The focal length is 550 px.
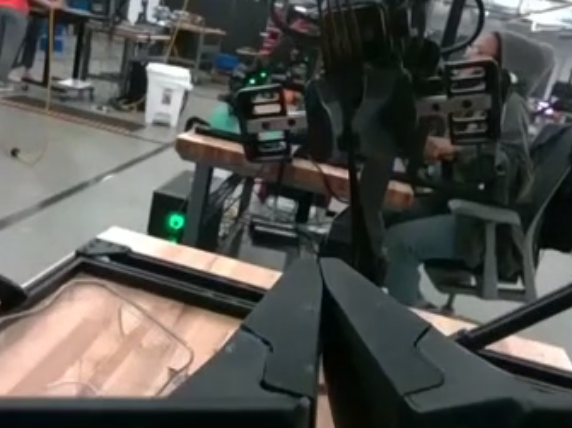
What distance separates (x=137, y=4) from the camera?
539.5 centimetres

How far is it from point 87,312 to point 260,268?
1.008 feet

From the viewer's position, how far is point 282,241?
9.180 feet

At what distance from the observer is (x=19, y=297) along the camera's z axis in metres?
0.65

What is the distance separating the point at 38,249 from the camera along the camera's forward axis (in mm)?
2749

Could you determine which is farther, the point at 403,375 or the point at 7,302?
the point at 7,302

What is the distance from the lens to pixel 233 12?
531.0 cm

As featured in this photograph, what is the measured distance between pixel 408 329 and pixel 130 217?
3470 millimetres

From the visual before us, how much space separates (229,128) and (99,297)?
4.450 ft

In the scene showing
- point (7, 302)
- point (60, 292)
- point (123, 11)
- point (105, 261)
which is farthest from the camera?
point (123, 11)

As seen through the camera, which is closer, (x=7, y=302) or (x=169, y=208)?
(x=7, y=302)

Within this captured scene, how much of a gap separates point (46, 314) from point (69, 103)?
215.05 inches

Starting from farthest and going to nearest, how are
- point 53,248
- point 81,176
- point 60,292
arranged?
point 81,176, point 53,248, point 60,292

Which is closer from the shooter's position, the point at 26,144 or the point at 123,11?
the point at 26,144

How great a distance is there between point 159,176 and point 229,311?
11.962 ft

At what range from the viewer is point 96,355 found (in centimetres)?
62.2

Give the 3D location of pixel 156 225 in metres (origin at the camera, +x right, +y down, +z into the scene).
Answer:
(-0.562, 0.050, 2.379)

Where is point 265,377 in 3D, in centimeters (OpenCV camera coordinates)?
(-0.2, 1.8, 6.2)

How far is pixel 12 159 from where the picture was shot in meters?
3.89

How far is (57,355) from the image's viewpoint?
0.60 metres

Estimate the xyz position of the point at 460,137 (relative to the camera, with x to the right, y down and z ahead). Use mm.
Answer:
(125, -56, 398)

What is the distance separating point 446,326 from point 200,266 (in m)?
0.39

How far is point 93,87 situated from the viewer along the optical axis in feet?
18.37
